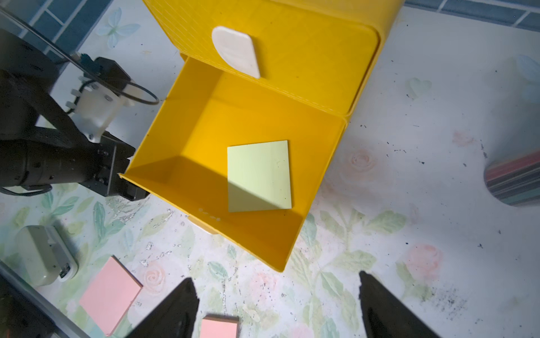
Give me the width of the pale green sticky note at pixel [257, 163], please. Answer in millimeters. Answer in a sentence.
The breadth of the pale green sticky note at pixel [257, 163] is about 75 mm.
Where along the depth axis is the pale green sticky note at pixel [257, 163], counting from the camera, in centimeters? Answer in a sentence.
In this image, the depth of the pale green sticky note at pixel [257, 163] is roughly 23.0 cm.
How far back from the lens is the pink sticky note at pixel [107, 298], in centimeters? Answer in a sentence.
The camera sees the pink sticky note at pixel [107, 298] at a depth of 29.8 cm.
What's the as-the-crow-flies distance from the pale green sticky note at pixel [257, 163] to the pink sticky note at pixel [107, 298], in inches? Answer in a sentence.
A string stretched from the pale green sticky note at pixel [257, 163] to the pink sticky note at pixel [107, 298] would measure 12.5 in.
